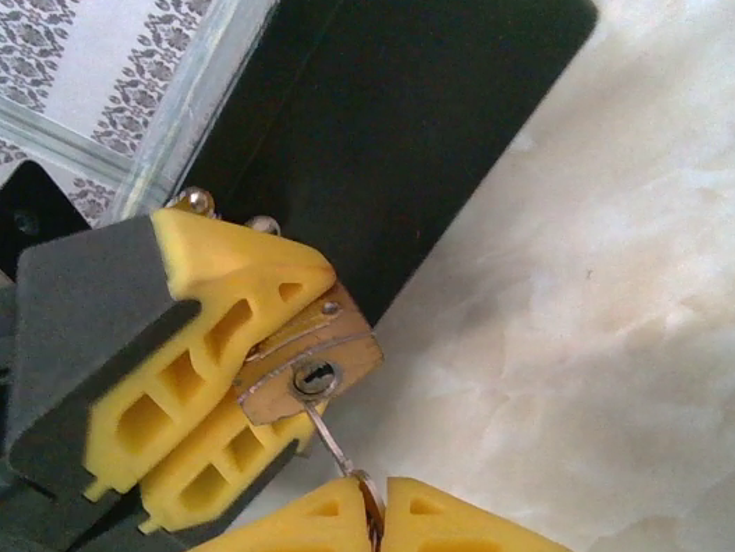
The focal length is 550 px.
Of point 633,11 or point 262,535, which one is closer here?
point 262,535

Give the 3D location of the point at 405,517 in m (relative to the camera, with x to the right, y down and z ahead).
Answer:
(0.005, 0.034, 0.075)

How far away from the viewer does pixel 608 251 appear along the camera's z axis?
13.4cm

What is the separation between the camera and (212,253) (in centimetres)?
10.1

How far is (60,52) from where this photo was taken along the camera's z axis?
25.62 inches

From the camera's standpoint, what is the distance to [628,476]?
0.108 metres

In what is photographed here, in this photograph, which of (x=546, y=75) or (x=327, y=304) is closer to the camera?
(x=327, y=304)

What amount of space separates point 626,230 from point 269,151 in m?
0.096

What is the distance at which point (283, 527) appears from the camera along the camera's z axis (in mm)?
72

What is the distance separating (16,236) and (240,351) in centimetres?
9.5

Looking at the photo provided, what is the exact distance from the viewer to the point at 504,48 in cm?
16.3

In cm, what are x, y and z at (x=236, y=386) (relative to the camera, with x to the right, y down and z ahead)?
(-2.6, 2.2, 10.8)

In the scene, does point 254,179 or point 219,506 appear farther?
point 254,179

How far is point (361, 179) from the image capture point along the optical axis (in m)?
0.170

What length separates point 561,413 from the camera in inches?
4.99

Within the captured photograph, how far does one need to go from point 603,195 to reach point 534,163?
31 mm

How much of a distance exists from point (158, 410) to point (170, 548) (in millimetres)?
35
